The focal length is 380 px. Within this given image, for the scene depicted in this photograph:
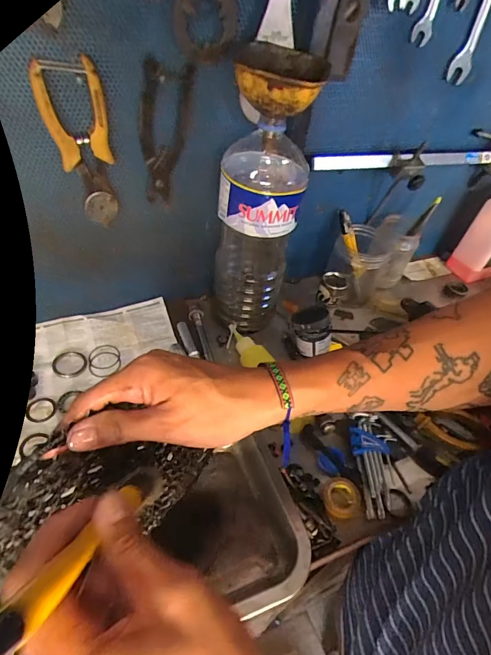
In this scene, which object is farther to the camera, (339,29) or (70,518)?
(339,29)

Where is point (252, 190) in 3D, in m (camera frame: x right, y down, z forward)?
(0.008, -0.152, 0.427)

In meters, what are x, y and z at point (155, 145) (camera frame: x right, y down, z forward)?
(-0.103, -0.207, 0.438)

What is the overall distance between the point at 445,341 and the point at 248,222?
0.261 meters

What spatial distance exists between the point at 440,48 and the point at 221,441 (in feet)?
1.943

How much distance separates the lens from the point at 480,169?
69.0 cm

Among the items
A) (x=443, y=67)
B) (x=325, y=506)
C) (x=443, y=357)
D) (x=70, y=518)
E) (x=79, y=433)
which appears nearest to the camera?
(x=70, y=518)

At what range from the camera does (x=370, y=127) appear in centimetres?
55.9

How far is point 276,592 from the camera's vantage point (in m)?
0.330

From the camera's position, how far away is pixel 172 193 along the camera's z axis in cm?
48.6

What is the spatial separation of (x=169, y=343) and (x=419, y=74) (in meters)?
0.512

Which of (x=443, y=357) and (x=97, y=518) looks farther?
(x=443, y=357)

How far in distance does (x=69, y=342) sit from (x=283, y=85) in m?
0.418

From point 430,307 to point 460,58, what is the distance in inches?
14.05

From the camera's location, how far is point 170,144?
0.451 metres

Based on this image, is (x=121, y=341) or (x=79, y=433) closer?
(x=79, y=433)

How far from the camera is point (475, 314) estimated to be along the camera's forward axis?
0.954 ft

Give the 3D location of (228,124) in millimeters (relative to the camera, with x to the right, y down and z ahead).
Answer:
(-20, -244, 461)

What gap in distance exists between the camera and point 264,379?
274mm

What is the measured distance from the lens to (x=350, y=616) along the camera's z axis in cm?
45.4

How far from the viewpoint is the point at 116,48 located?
39.7 cm

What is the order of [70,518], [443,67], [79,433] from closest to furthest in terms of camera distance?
[70,518]
[79,433]
[443,67]

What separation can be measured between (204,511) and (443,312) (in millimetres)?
309
